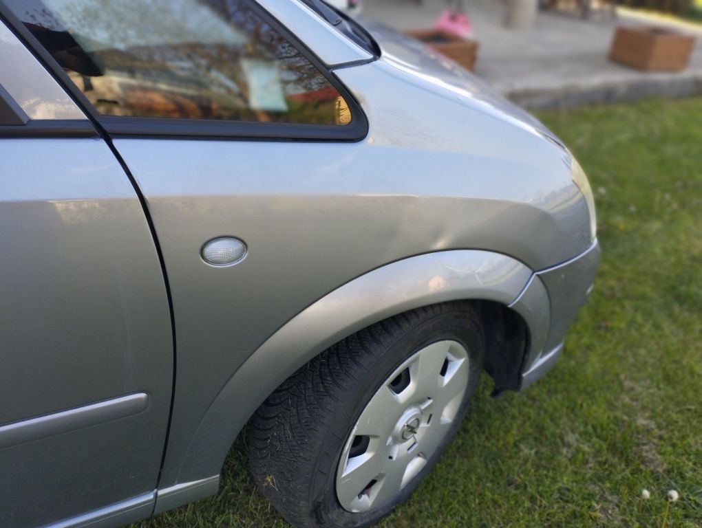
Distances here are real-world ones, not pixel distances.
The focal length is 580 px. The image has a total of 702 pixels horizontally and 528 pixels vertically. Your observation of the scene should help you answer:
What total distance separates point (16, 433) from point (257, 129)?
76 cm

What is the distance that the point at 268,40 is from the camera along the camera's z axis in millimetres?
2326

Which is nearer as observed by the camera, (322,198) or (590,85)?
(322,198)

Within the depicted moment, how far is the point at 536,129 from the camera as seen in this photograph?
5.65 ft

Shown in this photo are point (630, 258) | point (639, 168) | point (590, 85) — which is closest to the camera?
point (630, 258)

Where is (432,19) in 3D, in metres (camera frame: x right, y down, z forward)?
(1.03, -3.08, 7.31)

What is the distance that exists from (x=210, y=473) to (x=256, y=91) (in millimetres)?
2001

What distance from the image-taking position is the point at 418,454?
1.76m

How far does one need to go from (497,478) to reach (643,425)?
0.64 metres

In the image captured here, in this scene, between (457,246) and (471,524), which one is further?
(471,524)

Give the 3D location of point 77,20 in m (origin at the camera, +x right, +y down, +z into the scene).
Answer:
(-0.81, -0.72, 1.71)

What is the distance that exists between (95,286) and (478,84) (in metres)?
1.38

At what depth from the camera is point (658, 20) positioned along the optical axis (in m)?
9.35

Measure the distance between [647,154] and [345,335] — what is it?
12.8 feet

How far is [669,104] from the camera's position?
5.47 metres

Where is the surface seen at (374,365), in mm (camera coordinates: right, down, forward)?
(58, 248, 1415)

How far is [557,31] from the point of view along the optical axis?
7465 millimetres

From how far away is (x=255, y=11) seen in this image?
1311 millimetres

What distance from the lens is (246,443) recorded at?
1.66 m

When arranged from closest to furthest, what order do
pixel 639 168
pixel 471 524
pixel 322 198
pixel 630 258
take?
pixel 322 198 < pixel 471 524 < pixel 630 258 < pixel 639 168

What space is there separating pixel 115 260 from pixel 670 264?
294 cm

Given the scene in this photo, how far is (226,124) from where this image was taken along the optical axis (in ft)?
3.97

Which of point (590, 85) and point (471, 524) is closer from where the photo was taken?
point (471, 524)
